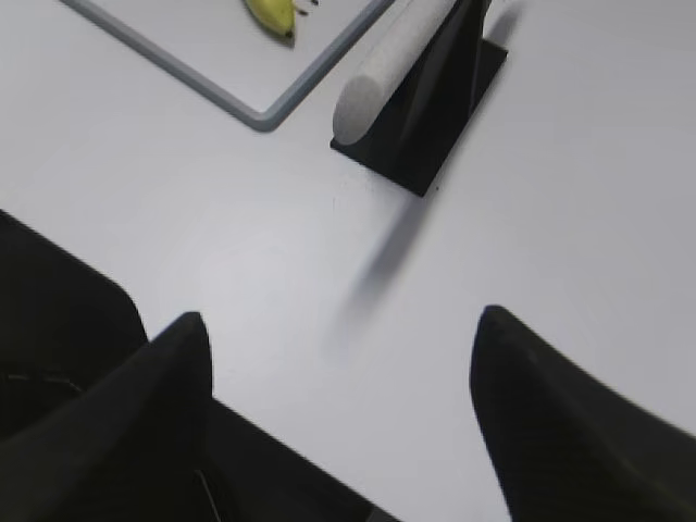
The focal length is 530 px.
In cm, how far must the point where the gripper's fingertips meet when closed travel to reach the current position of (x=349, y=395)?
21.0

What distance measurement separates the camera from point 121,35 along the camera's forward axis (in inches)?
15.80

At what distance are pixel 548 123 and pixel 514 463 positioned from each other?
36.7cm

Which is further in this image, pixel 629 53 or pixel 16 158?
pixel 629 53

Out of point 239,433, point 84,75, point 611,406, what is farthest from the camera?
point 84,75

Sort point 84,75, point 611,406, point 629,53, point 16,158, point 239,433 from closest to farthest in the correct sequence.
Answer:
point 611,406 → point 239,433 → point 16,158 → point 84,75 → point 629,53

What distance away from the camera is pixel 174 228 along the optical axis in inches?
13.79

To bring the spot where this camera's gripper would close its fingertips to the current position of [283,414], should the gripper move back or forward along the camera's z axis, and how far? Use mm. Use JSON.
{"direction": "forward", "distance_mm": 191}

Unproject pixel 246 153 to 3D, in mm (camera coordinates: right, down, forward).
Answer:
(-74, -62, 379)

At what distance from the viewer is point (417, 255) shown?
362 millimetres

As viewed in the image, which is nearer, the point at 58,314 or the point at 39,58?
the point at 58,314

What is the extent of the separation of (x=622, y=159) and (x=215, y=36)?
0.325 meters

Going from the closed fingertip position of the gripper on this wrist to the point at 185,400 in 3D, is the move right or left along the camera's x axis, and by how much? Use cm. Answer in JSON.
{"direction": "left", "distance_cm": 3.0}

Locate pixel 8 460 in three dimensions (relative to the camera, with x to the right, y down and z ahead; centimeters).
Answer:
(-4.3, 2.7, 6.7)

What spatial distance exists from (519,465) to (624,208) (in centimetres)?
34.9

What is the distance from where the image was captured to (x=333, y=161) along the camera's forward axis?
1.261 ft

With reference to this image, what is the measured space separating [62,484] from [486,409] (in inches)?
3.19

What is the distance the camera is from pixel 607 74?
1.459ft

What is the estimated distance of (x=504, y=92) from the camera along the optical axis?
425 millimetres

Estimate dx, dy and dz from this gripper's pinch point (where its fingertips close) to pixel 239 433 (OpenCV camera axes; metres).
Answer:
(-0.062, 0.085, 0.187)

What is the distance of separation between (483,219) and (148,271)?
228 millimetres

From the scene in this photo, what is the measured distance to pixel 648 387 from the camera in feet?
1.124

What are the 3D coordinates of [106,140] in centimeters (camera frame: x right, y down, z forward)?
(-16.8, -6.9, 37.0)

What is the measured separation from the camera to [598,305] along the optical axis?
362 mm

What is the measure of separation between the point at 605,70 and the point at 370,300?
0.939 ft

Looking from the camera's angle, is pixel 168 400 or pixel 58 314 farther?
pixel 58 314

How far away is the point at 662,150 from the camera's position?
0.420 metres
